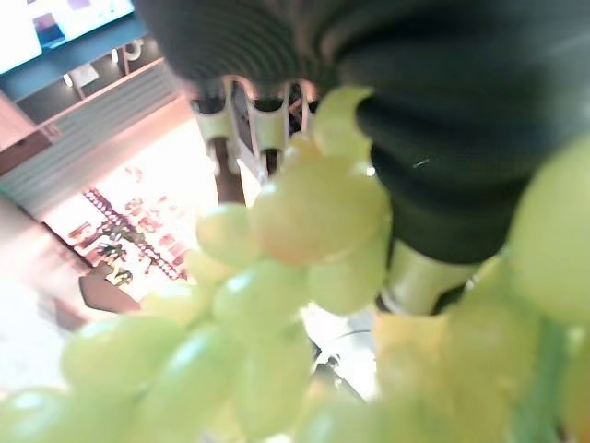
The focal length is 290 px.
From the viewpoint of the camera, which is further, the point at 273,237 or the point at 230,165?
the point at 230,165

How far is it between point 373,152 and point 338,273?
1.15 inches

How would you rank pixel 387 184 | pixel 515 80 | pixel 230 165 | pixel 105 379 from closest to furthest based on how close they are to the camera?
pixel 515 80
pixel 387 184
pixel 105 379
pixel 230 165

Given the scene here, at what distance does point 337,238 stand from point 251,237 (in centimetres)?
2.4

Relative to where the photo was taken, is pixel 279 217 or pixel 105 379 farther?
pixel 105 379

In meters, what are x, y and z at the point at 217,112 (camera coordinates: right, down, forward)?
(-0.030, -0.045, 0.103)

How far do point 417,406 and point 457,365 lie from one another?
0.016 metres

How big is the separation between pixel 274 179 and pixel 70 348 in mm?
94

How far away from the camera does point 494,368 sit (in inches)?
2.70

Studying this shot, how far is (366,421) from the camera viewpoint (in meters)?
0.075

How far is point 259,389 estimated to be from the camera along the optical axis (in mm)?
73

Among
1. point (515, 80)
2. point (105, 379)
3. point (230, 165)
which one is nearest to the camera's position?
point (515, 80)

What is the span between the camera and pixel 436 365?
81 mm

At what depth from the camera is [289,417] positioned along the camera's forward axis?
0.241ft

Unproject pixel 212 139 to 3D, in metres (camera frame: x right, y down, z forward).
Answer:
(-0.034, -0.038, 0.112)

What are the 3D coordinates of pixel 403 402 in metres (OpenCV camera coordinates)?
(0.029, 0.046, 0.080)

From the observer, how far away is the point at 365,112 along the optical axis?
0.191ft

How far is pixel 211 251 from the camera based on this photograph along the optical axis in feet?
0.262

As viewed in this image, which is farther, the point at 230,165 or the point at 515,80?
the point at 230,165

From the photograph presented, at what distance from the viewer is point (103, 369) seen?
9.6cm

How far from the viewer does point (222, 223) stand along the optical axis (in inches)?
3.10

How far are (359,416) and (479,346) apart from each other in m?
0.036

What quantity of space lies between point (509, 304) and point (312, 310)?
4.6 cm
